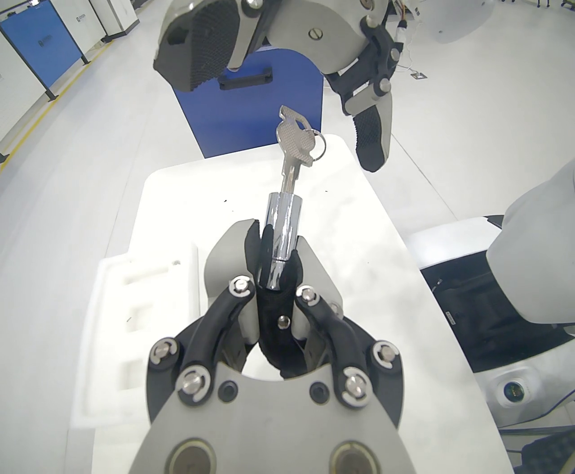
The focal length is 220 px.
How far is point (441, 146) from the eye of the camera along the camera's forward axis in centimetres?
145.6

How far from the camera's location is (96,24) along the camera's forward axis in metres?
3.653

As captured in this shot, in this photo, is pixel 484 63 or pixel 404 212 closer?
pixel 404 212

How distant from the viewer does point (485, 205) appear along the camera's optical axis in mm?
1175

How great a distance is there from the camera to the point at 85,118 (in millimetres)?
2338

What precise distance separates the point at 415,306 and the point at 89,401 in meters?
0.545

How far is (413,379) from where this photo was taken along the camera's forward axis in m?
0.302

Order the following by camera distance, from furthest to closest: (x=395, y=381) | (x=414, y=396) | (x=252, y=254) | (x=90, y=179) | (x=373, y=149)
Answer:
(x=90, y=179) → (x=414, y=396) → (x=373, y=149) → (x=252, y=254) → (x=395, y=381)

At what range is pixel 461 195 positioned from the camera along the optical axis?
1224 millimetres

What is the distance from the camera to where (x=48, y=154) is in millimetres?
2040

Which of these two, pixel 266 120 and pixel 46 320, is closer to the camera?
pixel 266 120

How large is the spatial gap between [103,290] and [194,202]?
279mm

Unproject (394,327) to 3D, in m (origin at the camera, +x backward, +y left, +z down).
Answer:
(-0.342, -0.194, 0.140)

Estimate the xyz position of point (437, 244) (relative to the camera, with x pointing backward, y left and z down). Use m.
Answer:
(-0.692, -0.537, 0.010)

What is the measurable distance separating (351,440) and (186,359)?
0.050m

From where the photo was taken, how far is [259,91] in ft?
1.879

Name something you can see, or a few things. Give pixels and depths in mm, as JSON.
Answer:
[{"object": "silver key", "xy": [294, 143], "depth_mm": 118}]

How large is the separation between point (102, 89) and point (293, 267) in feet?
13.507
